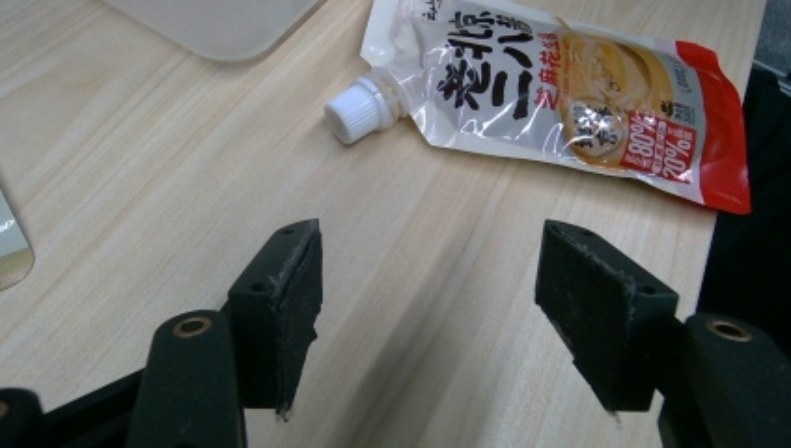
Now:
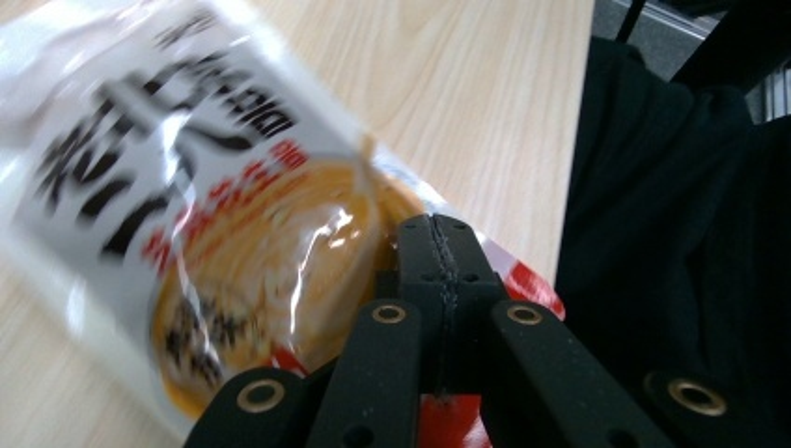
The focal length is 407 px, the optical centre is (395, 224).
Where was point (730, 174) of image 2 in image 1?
out of view
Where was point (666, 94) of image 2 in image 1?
out of view
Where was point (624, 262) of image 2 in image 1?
[760, 231]
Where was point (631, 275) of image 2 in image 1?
[768, 239]
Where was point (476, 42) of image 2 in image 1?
[670, 21]
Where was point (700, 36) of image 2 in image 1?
out of view
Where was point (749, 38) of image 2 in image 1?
out of view
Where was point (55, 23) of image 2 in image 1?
out of view
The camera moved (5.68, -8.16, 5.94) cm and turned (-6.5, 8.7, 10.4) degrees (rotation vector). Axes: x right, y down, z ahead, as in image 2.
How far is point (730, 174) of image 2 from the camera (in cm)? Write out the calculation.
Match in image 1: out of view, so can't triangulate
Depth by eye ≈ 22.0 cm
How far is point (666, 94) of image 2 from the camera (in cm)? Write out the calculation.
Match in image 1: out of view, so can't triangulate
Depth by eye ≈ 25.2 cm
